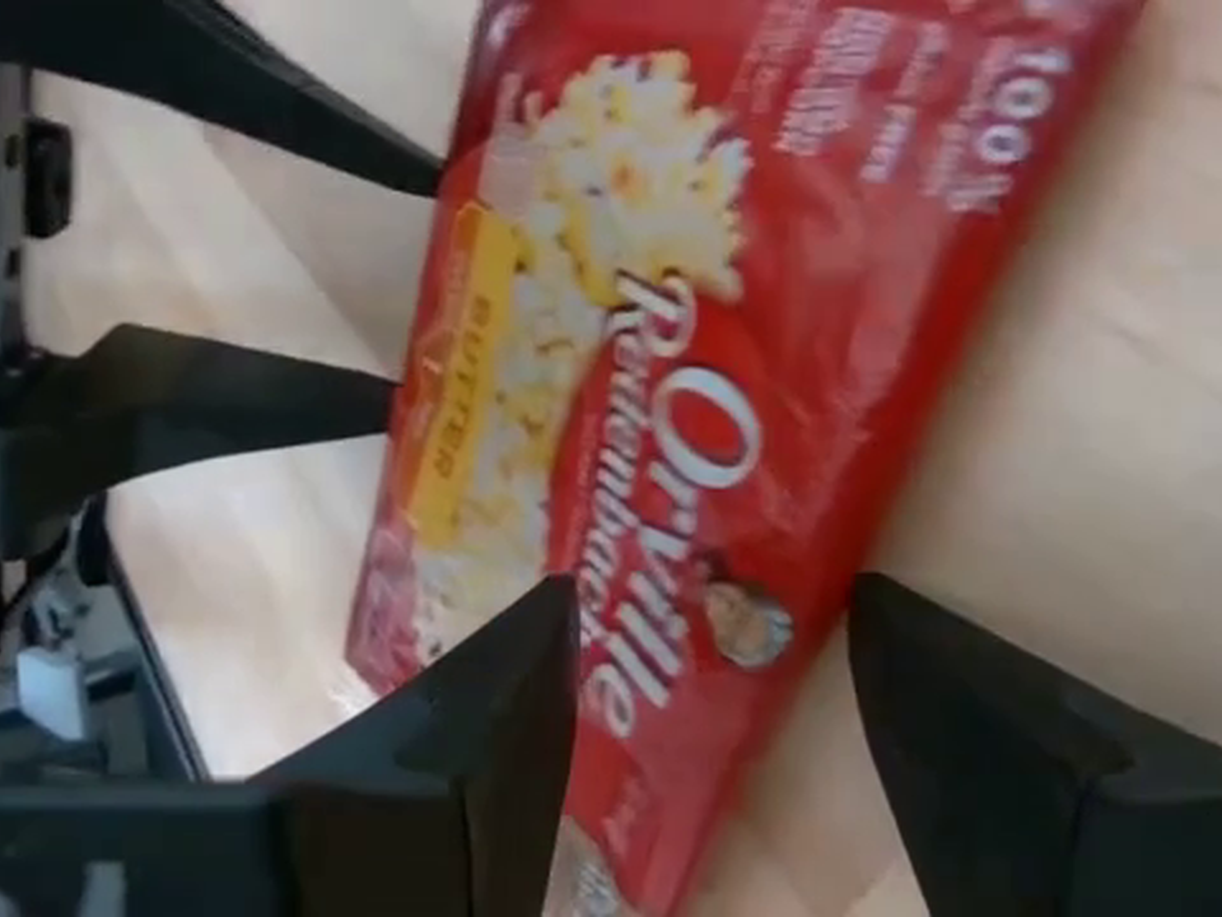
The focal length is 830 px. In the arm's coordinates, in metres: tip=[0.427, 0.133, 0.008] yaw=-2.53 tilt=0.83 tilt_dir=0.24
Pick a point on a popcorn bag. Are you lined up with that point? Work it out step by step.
Popcorn bag: at (749, 169)
Where the gripper would land if lowered vertically: (728, 603)
Offset right in the image ≈ 0.003 m
Offset up in the image ≈ 0.055 m
Image right, in the arm's axes = (cos(yaw), sin(yaw)) = (cos(-2.53), sin(-2.53)) = (-0.819, -0.574)
Image up, in the arm's axes = (-sin(yaw), cos(yaw)) = (0.574, -0.819)
Move = offset right × image right + offset up × image up = 0.003 × (-0.819, -0.574) + 0.055 × (0.574, -0.819) = (0.029, -0.047) m
New position = tip + move = (0.427, 0.133) + (0.029, -0.047) = (0.456, 0.086) m
Length of the move = √(0.029² + (-0.047)²) = 0.055 m
Lined up (within 0.02 m)? 0.055 ≥ 0.02, so no
